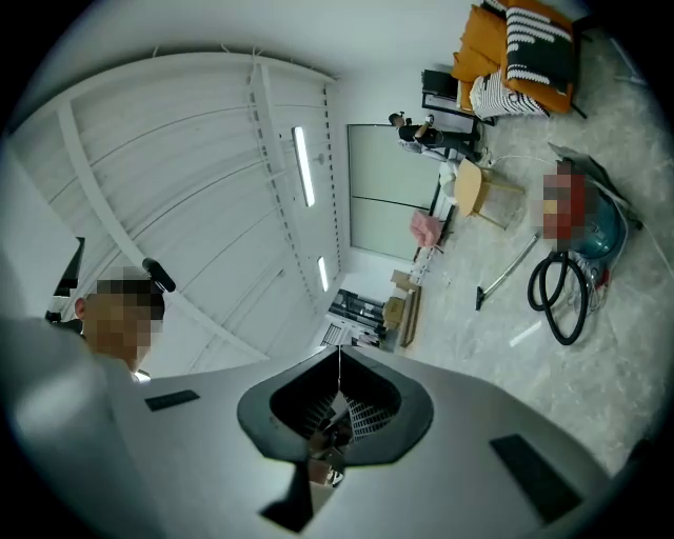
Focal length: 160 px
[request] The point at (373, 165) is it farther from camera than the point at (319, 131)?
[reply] Yes
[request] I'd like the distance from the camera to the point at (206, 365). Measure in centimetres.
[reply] Approx. 168 centimetres
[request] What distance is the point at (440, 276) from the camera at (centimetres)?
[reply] Approx. 310 centimetres
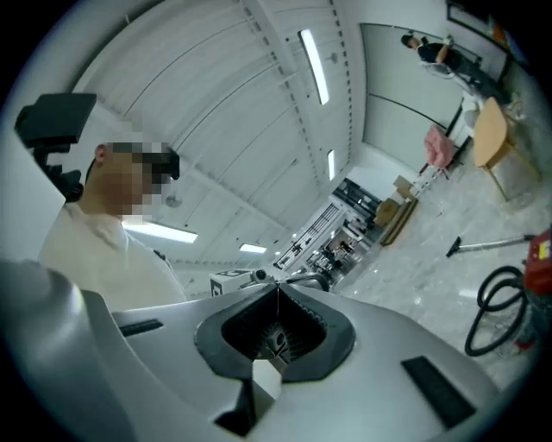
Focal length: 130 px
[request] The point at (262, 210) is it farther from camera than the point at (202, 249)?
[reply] Yes
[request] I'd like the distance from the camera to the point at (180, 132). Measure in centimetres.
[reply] Approx. 114 centimetres
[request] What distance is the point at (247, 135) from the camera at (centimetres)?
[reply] Approx. 172 centimetres
